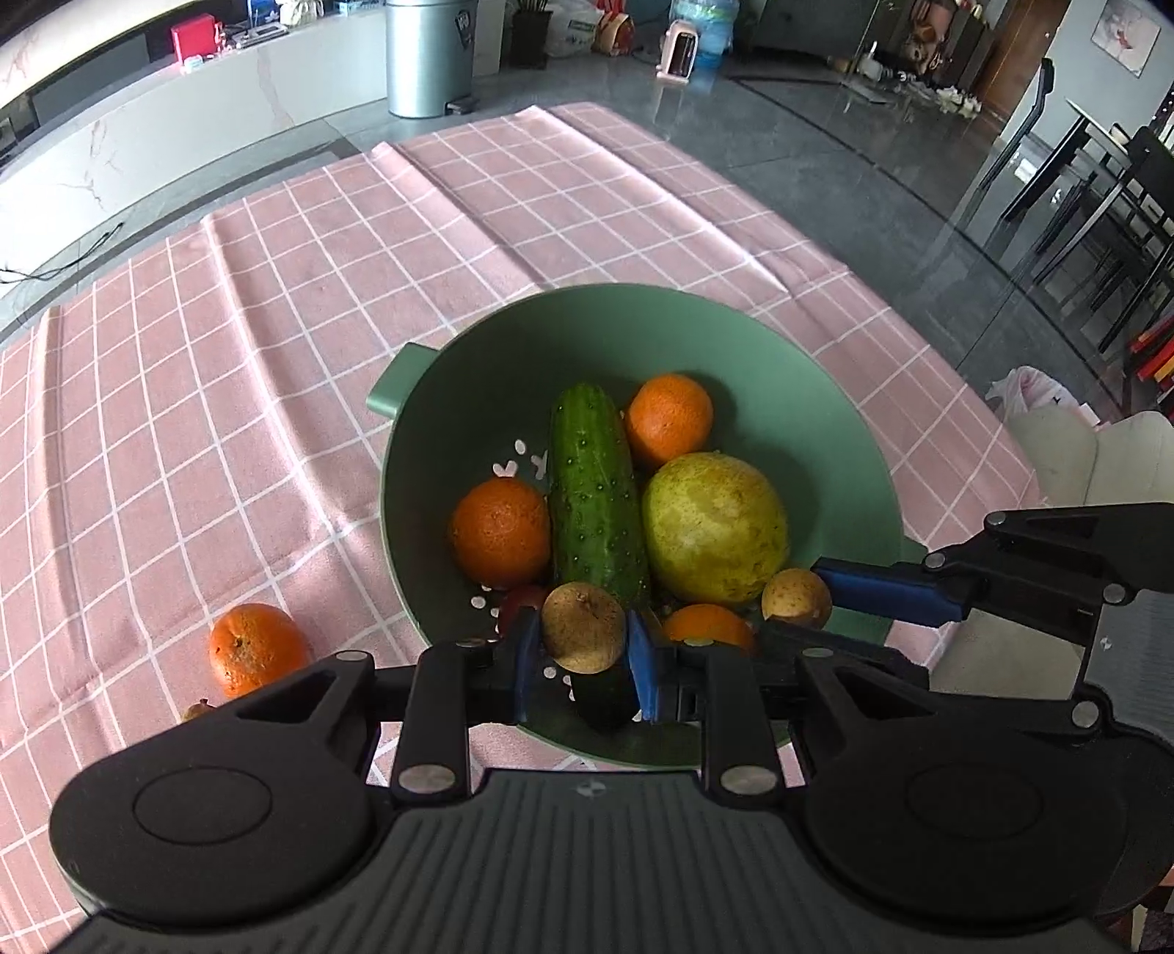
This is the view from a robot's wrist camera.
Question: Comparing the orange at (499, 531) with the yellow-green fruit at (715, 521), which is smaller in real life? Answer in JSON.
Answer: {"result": "orange"}

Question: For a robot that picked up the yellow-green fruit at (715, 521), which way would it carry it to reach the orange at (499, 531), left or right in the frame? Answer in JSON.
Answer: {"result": "left"}

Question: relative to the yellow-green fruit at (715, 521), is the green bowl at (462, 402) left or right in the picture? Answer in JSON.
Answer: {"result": "left"}

